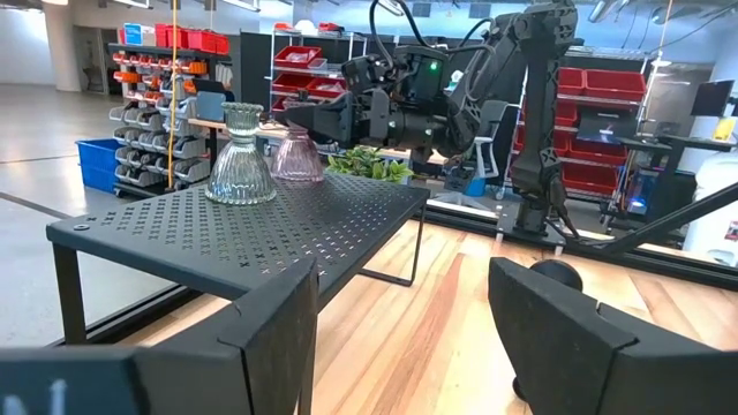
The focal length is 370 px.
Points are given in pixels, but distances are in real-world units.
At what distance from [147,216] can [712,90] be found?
14.010ft

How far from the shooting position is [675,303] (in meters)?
0.55

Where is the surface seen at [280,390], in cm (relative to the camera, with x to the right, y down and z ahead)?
(-1.8, 3.6, 7.5)

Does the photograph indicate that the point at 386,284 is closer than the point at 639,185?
Yes

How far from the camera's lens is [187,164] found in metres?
2.84

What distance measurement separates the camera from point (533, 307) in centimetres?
8.1

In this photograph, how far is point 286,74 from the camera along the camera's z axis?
4945 mm

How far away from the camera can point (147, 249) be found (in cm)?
25.1

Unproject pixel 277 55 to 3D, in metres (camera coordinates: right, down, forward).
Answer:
(-1.260, -2.062, 4.950)

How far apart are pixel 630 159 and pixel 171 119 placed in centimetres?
399.9

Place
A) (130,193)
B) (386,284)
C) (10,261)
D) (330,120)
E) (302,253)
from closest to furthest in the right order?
1. (302,253)
2. (330,120)
3. (386,284)
4. (10,261)
5. (130,193)

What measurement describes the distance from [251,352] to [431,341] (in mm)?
376

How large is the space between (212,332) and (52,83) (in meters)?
7.26

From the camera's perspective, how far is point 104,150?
10.277ft

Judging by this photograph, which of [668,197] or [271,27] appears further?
[271,27]

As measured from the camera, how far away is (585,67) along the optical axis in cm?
400.6

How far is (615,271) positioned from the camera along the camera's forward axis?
642 millimetres

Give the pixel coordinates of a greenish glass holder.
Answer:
(239,156)
